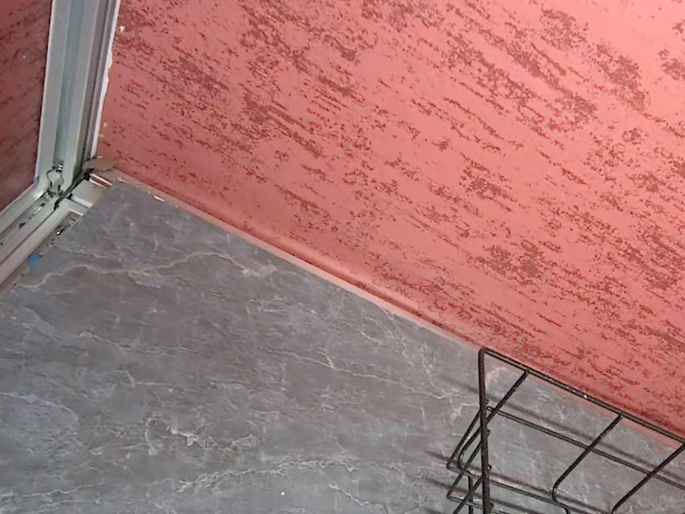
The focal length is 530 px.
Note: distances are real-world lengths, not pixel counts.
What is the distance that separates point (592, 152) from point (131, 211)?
42.5 centimetres

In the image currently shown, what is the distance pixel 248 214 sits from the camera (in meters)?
0.589

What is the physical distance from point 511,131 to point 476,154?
3.9 centimetres

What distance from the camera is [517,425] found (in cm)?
55.0

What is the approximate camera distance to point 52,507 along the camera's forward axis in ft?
1.195

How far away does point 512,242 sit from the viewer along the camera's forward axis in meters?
0.530

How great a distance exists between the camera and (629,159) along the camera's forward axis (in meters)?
0.442

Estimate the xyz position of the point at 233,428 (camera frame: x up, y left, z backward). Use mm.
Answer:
(-125, 80, -437)

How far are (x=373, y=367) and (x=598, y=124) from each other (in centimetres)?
29.9

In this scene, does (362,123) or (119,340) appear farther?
(362,123)

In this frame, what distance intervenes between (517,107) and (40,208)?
0.427 m

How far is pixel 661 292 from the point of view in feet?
1.708

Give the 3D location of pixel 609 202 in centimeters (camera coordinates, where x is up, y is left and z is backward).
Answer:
(4.9, -25.8, -47.3)

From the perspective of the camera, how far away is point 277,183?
555mm

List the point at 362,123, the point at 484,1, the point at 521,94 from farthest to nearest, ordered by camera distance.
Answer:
the point at 362,123 > the point at 521,94 > the point at 484,1

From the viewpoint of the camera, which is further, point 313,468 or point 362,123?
point 362,123

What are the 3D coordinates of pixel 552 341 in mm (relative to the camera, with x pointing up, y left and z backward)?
(-94, -253, -601)

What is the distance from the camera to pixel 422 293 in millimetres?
601

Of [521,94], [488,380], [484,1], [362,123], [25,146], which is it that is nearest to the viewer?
[484,1]

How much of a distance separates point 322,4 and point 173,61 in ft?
0.482

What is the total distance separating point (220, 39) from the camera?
47.8cm

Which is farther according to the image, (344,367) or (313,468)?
(344,367)

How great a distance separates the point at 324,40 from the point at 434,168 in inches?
5.61
